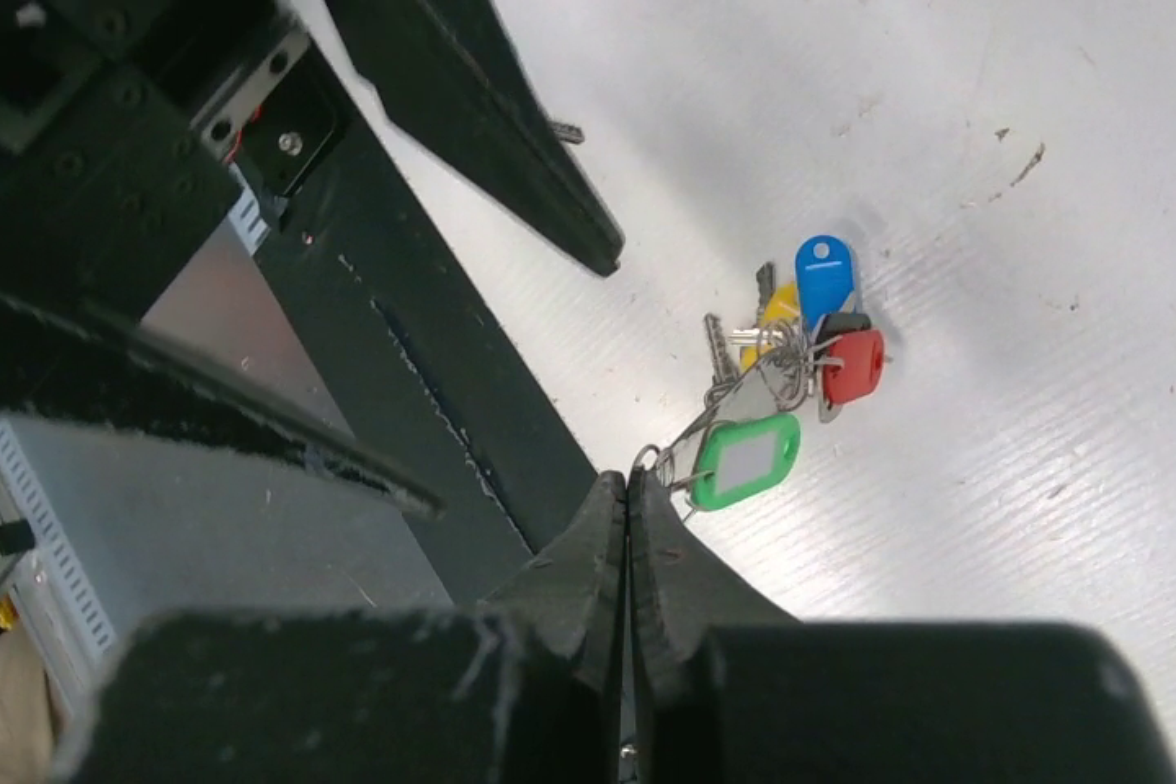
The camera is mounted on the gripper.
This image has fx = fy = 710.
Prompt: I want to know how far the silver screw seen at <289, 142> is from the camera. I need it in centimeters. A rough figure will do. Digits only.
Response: 42

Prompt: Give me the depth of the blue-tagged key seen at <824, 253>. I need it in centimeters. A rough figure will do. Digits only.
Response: 29

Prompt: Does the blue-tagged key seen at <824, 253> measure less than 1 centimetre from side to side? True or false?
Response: false

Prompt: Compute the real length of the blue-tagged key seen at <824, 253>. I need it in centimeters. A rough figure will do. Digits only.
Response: 3

